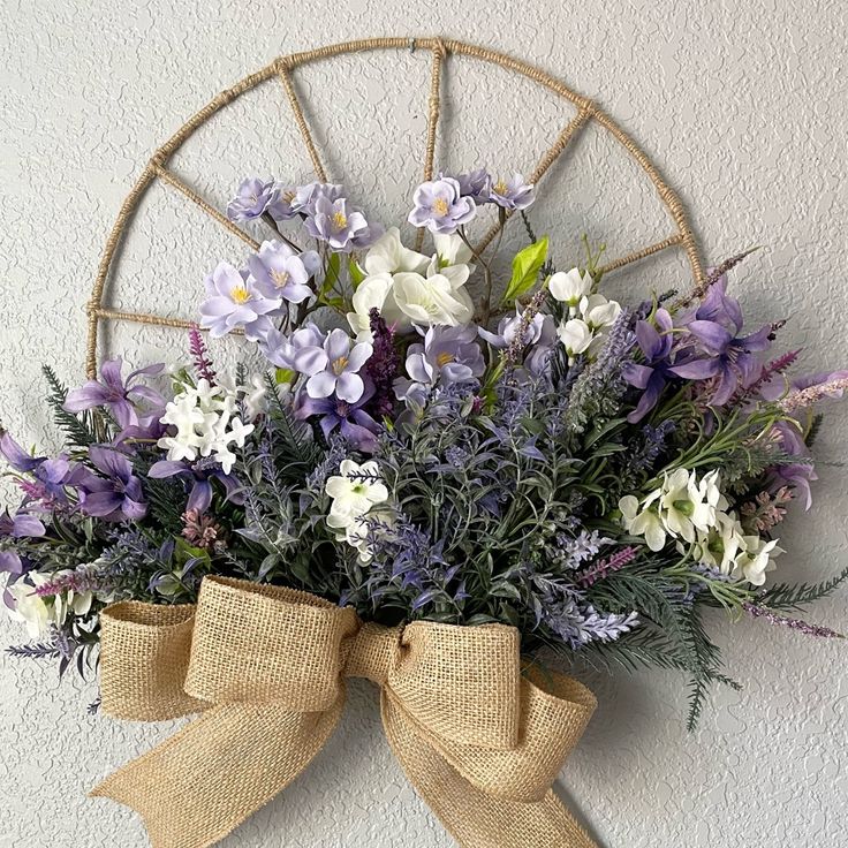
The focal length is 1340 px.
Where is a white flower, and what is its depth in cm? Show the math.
Pixel: (413, 286)
Endpoints: (351, 302), (470, 271)
Size in the image = sqrt((470 - 351)**2 + (302 - 271)**2) = 123 px
Real size ~ 7.7 cm
Depth = focal length * real size / size in the image = 1340 * 7.7 / 123 = 83.9 cm
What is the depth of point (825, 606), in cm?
91.8
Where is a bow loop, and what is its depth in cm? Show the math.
Pixel: (266, 646)
Endpoints: (195, 635), (340, 656)
Size in the image = sqrt((340 - 195)**2 + (656 - 635)**2) = 147 px
Real size ~ 8.8 cm
Depth = focal length * real size / size in the image = 1340 * 8.8 / 147 = 80.2 cm
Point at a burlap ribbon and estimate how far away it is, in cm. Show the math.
Pixel: (300, 705)
Endpoints: (103, 684), (573, 743)
Size in the image = sqrt((573 - 103)**2 + (743 - 684)**2) = 474 px
Real size ~ 29.2 cm
Depth = focal length * real size / size in the image = 1340 * 29.2 / 474 = 82.5 cm
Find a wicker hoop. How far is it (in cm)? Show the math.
Pixel: (431, 135)
Endpoints: (131, 190), (620, 130)
Size in the image = sqrt((620 - 131)**2 + (190 - 130)**2) = 493 px
Real size ~ 33.2 cm
Depth = focal length * real size / size in the image = 1340 * 33.2 / 493 = 90.2 cm
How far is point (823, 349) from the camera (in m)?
0.913
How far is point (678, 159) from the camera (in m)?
0.909
